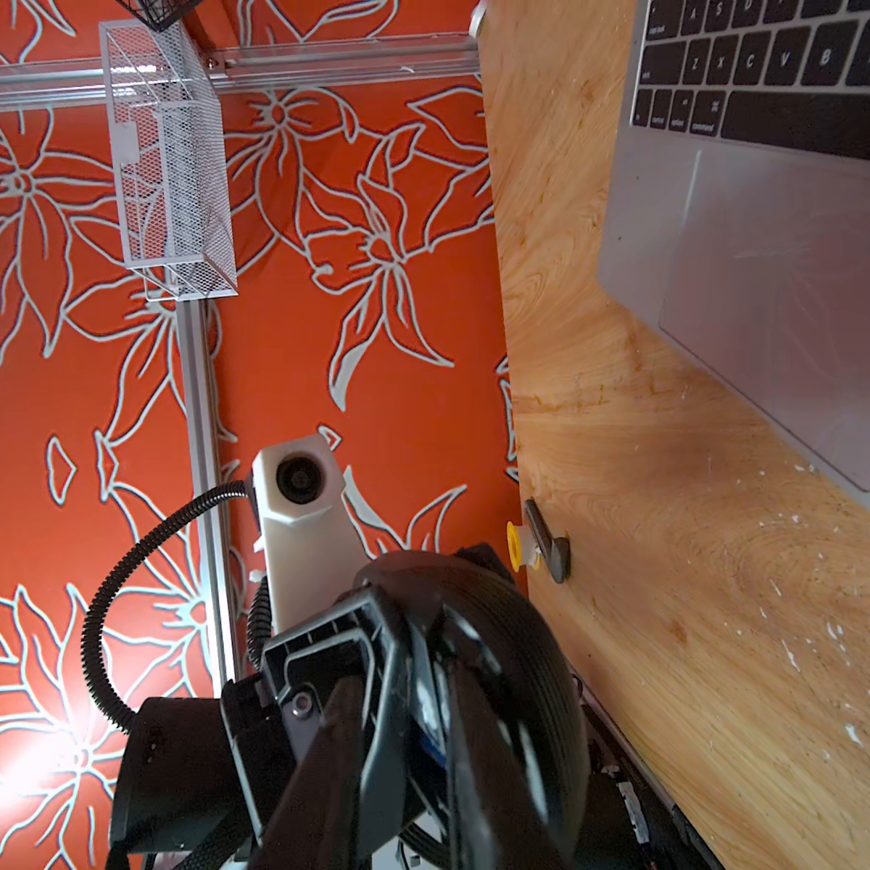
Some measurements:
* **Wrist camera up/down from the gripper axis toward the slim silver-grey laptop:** Up
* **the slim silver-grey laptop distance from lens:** 16 cm
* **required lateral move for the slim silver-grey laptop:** Right
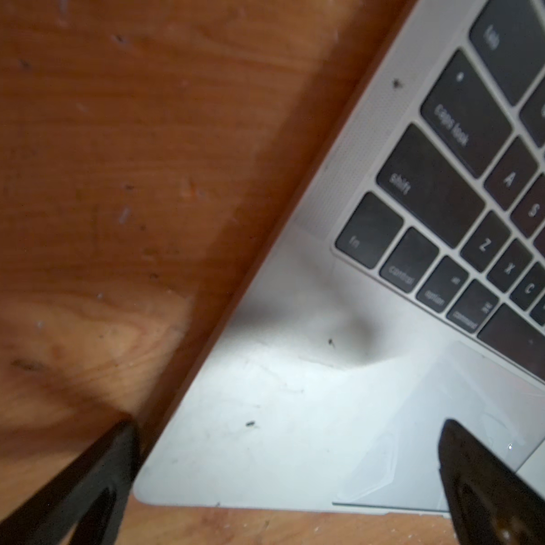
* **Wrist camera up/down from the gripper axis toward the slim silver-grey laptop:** Up
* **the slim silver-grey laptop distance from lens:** 11 cm
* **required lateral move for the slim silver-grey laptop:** Right
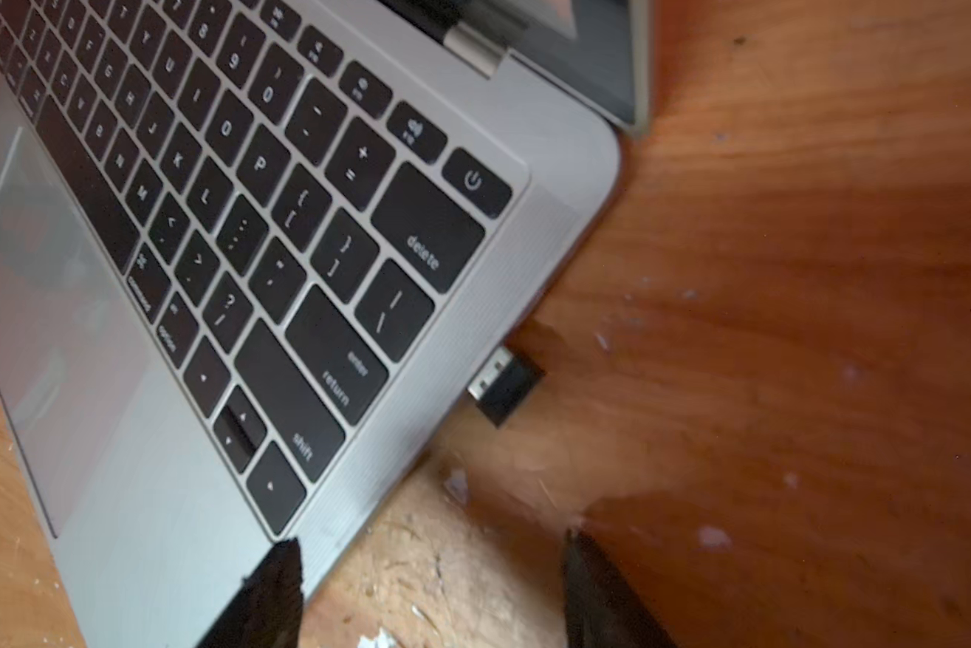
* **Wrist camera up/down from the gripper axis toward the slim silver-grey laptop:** Up
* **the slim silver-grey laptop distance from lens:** 13 cm
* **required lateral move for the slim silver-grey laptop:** Left
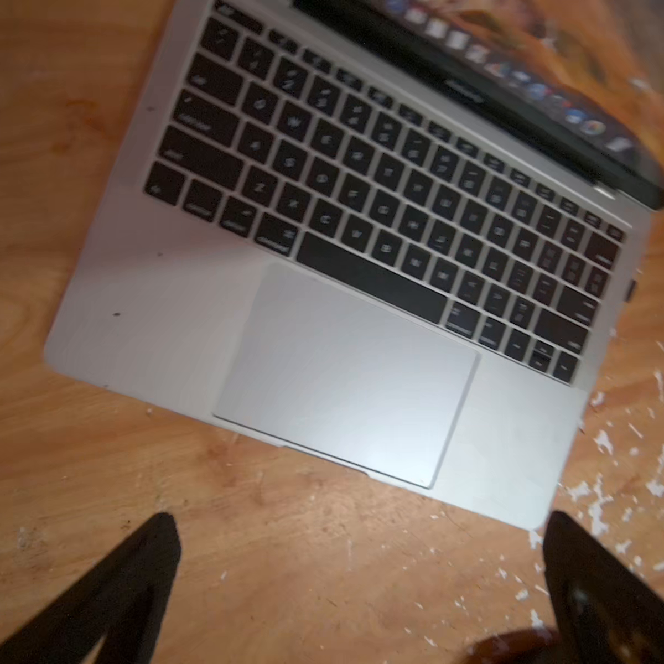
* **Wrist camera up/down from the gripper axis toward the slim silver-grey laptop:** Up
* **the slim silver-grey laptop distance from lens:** 21 cm
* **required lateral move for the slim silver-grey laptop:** Right
